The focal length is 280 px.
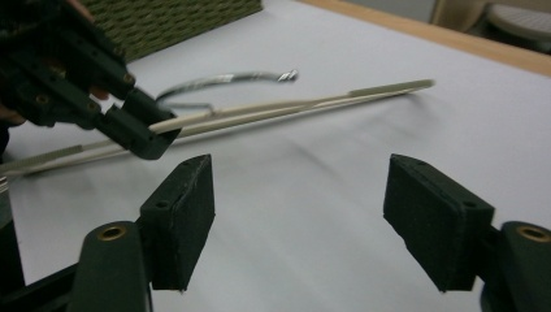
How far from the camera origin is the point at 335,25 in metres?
0.439

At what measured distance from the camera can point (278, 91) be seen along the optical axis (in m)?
0.328

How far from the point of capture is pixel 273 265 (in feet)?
0.623

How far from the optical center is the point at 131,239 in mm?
64

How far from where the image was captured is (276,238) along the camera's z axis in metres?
0.203

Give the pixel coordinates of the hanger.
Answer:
(293, 108)

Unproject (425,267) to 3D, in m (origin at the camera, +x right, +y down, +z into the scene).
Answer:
(0.044, 0.032, 0.082)

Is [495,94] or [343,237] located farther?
[495,94]

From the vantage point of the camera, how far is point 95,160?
0.899 feet

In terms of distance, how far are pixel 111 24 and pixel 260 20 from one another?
22.7 centimetres

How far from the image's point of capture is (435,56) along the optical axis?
0.350 meters

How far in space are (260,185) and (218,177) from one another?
0.039 meters

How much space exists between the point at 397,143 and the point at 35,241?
310mm

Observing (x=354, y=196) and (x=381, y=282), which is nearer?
(x=381, y=282)

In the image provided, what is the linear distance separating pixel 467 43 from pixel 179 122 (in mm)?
422

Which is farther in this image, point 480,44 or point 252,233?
point 480,44

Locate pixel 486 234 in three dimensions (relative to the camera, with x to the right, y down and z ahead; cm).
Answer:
(5.3, 1.9, 7.0)

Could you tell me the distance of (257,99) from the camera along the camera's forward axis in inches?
12.61
